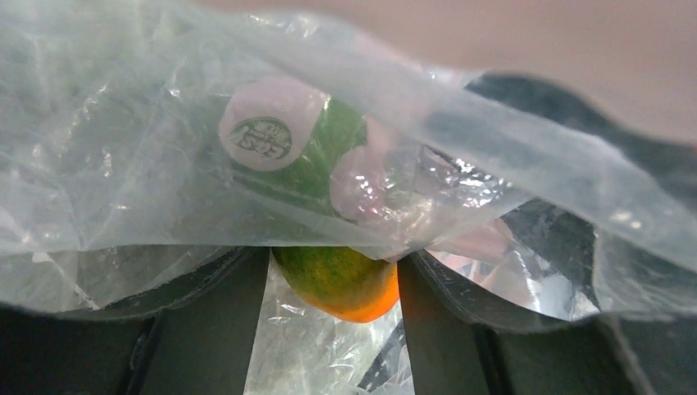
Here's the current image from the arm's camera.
Estimate the distance from the camera to the point at <81, 191>. Measure in mm. Tell me briefly.
=> Somewhere near 113mm.
What distance is there between the point at <288, 48> and the point at <76, 271>? Measure in mm. Tell me briefly.
=> Straight line: 117mm.
Does the camera see the point at <425, 336> at a greater distance than the point at <449, 346>?
=> Yes
